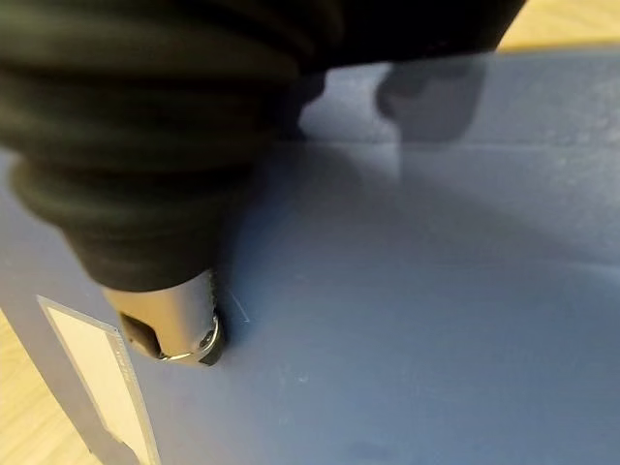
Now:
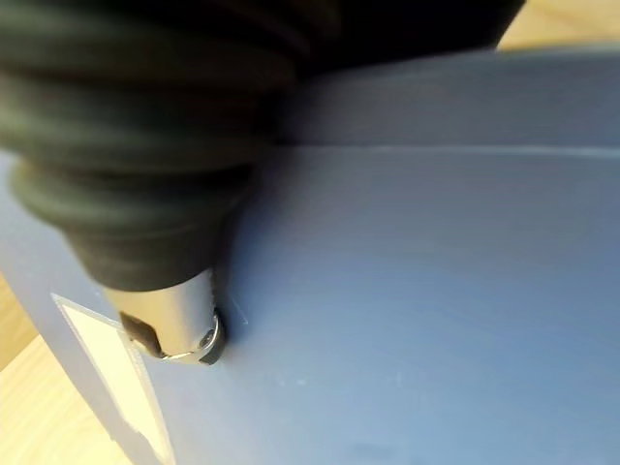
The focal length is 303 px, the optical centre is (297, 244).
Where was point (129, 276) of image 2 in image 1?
on the gripper
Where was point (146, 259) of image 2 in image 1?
on the gripper
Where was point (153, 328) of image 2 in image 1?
on the gripper
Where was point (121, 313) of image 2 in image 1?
on the gripper
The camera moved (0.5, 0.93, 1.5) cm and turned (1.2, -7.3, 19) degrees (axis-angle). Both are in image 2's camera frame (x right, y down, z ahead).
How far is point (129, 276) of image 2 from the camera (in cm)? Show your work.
In image 1: it moves with the camera, so can't triangulate
Depth by eye ~ 8.6 cm
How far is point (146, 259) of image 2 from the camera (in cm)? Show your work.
In image 1: it moves with the camera, so can't triangulate
Depth by eye ~ 8.0 cm
